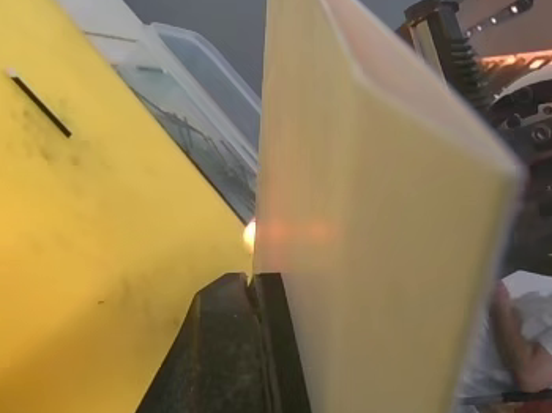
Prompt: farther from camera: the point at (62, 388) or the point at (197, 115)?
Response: The point at (197, 115) lies farther out.

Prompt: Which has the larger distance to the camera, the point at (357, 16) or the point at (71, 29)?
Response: The point at (71, 29) is further.

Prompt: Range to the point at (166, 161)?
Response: Its depth is about 424 mm.

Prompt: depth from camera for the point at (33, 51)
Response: Roughly 375 mm from the viewpoint.

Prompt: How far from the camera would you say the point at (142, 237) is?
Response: That's 328 mm.

